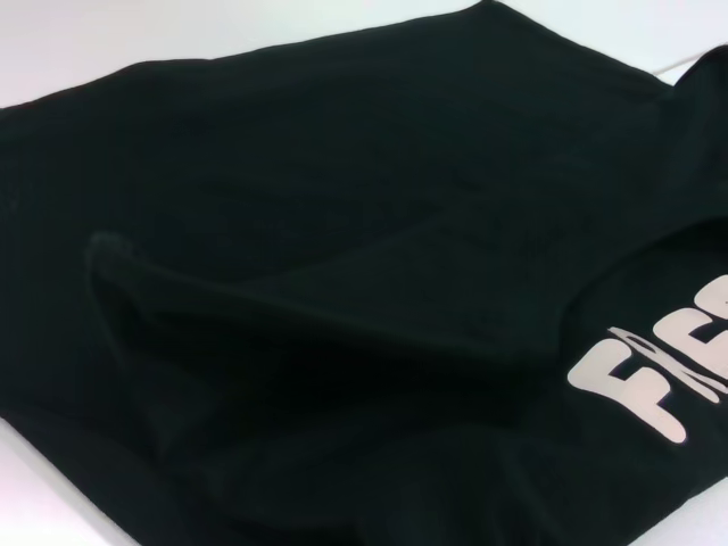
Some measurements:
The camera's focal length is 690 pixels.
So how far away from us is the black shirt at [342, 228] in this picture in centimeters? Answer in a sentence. The black shirt at [342, 228] sits about 38.0cm away.
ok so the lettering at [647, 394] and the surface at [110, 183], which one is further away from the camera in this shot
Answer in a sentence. That's the surface at [110, 183].
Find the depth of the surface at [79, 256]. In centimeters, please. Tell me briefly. Maybe 34.2cm.
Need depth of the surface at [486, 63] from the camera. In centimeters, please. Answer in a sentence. Its depth is about 55.9cm.
